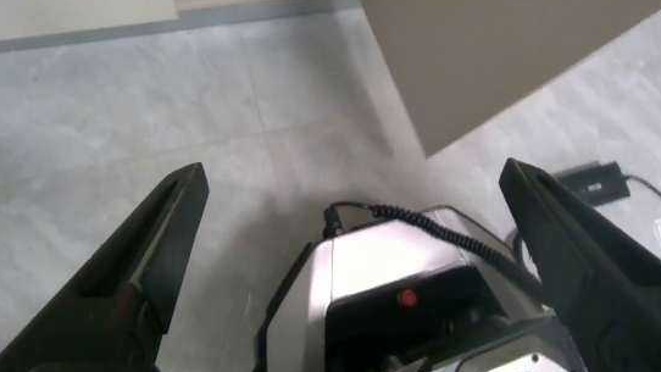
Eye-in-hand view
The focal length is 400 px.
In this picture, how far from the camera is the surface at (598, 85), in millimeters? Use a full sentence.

The range from the camera to the surface at (598, 85) is 1178 millimeters.

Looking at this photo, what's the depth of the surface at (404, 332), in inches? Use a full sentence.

The camera is separated from the surface at (404, 332) by 24 inches.

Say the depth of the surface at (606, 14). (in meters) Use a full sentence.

In camera coordinates, the surface at (606, 14) has a depth of 0.46 meters.

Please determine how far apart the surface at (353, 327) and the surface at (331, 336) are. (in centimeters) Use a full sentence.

The Euclidean distance from the surface at (353, 327) to the surface at (331, 336) measures 4 centimeters.

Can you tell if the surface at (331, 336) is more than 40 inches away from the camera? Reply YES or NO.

NO

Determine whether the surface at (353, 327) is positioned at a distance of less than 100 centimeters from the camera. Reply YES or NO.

YES

